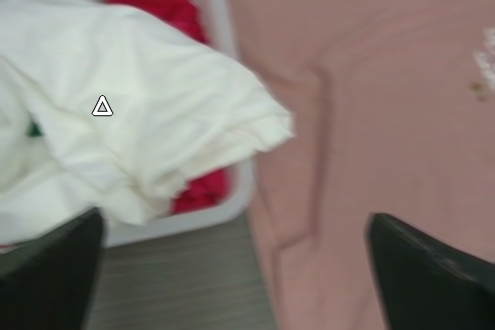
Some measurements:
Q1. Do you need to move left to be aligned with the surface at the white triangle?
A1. yep

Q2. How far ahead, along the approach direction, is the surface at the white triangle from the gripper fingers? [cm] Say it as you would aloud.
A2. seventeen centimetres

